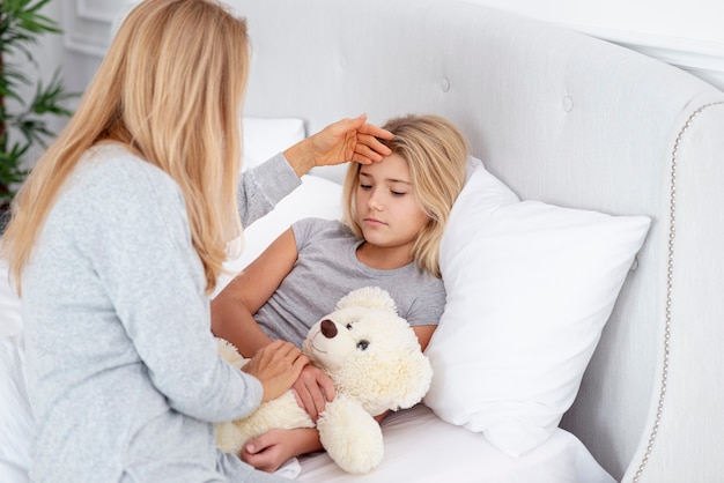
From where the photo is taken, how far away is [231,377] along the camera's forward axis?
1202mm

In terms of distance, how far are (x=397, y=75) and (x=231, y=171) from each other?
0.94m

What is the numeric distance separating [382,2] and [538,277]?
0.96m

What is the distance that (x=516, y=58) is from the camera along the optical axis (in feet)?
5.62

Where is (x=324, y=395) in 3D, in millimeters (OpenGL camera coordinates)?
(-60, -247, -1432)

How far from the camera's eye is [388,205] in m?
1.71

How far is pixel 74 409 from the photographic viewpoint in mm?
1123

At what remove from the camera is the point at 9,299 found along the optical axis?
6.11ft

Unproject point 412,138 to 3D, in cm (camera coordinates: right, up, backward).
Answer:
(10, 20, -172)

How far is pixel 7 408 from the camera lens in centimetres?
138

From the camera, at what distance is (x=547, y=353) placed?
145 centimetres

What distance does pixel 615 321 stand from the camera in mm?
1512

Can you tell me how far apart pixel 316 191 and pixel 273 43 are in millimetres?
595

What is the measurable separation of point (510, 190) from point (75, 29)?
275 centimetres

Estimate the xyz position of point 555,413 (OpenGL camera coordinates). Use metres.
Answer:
(0.32, -0.28, -1.46)

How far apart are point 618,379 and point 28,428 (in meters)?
0.96

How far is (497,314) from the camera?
4.83 feet

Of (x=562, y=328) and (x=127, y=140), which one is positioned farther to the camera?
(x=562, y=328)

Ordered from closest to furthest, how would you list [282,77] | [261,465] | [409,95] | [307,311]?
[261,465] < [307,311] < [409,95] < [282,77]

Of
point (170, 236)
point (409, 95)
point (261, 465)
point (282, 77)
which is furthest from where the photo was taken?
point (282, 77)

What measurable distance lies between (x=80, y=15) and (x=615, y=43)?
8.91ft

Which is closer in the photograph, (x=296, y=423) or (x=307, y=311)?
(x=296, y=423)

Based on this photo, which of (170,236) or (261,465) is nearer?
(170,236)
